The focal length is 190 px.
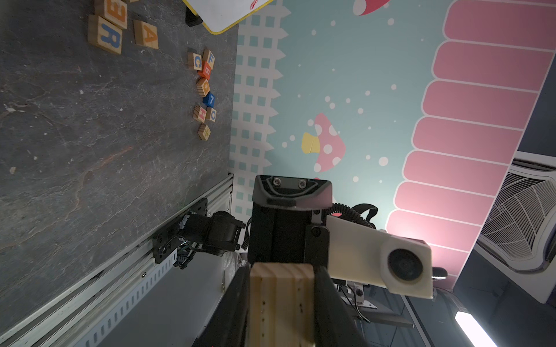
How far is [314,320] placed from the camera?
8.2cm

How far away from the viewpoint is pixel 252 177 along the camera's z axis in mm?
779

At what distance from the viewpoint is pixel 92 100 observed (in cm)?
24.9

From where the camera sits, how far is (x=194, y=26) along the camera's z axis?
41.4 centimetres

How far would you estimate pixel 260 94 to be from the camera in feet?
2.31

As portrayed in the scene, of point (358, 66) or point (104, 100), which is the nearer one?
point (104, 100)

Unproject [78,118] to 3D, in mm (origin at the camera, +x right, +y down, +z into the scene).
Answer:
(-248, -57, 238)

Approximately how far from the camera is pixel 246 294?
8.3cm

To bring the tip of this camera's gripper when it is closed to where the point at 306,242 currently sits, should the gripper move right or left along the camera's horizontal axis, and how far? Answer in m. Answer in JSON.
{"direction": "right", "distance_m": 0.022}

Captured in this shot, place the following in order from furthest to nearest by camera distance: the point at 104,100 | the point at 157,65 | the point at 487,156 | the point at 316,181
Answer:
the point at 487,156 > the point at 157,65 > the point at 104,100 > the point at 316,181

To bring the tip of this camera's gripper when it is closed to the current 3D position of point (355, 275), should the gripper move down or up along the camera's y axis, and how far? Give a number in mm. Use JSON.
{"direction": "down", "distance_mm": 35}

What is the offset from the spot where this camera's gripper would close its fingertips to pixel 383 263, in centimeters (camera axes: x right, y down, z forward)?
(8.0, 1.8, 5.4)

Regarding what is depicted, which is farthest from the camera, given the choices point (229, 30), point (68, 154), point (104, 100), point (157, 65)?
point (229, 30)

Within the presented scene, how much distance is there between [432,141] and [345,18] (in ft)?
1.53

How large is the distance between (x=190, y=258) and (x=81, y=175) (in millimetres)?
357

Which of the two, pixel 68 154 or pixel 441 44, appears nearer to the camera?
pixel 68 154

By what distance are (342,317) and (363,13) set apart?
2.520ft

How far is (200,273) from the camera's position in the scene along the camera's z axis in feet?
2.13

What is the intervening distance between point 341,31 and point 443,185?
59.0 cm

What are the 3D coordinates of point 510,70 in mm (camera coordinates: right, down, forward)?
(675, -270, 568)

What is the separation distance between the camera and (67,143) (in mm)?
231

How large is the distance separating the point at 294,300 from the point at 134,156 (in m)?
0.35

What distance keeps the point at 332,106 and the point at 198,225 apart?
21.29 inches

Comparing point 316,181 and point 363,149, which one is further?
point 363,149

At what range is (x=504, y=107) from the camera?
58.8 cm

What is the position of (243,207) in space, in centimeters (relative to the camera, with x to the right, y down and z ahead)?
(-15.2, 15.3, 81.7)

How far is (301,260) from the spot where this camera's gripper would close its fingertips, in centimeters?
7.5
